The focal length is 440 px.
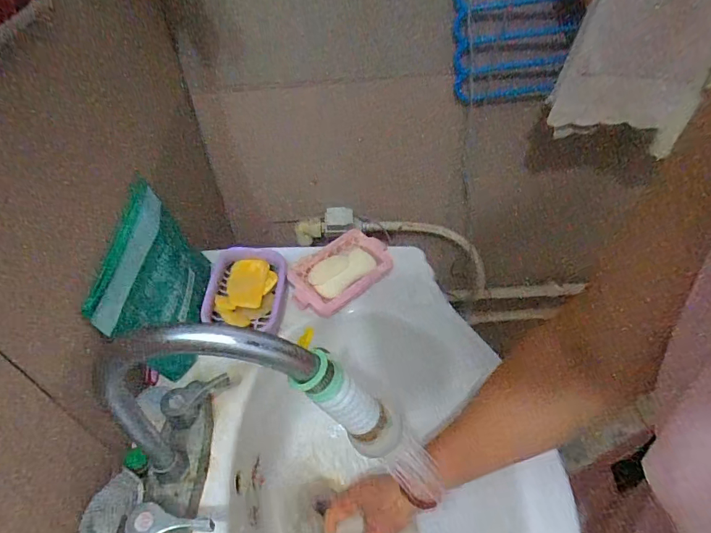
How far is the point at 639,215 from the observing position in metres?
0.776

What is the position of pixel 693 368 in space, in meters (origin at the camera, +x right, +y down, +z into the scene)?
(0.193, 0.058, 0.258)

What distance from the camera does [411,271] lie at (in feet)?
1.905

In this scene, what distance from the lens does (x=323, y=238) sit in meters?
0.853

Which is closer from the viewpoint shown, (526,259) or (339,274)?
(339,274)

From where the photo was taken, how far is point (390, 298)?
571mm

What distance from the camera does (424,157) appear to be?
0.751 metres

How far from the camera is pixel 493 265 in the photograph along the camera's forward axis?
0.890 metres

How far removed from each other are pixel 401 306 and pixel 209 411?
10.52 inches

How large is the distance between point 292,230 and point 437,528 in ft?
1.860

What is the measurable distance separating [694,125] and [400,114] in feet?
1.251

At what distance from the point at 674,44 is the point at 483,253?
17.48 inches

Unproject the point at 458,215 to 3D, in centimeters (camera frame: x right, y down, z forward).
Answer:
(19.3, -9.7, 84.0)

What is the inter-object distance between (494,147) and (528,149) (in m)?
0.061

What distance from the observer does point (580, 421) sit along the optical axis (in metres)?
0.366

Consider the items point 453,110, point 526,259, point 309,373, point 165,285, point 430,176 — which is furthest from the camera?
point 526,259

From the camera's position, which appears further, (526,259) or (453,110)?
(526,259)

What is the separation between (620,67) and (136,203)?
22.32 inches

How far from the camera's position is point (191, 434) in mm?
407

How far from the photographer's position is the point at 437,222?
0.848 m

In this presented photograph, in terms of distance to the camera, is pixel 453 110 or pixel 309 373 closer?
pixel 309 373

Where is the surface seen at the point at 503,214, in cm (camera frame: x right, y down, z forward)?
(27.8, -9.8, 84.3)

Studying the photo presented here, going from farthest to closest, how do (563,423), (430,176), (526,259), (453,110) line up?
(526,259) → (430,176) → (453,110) → (563,423)
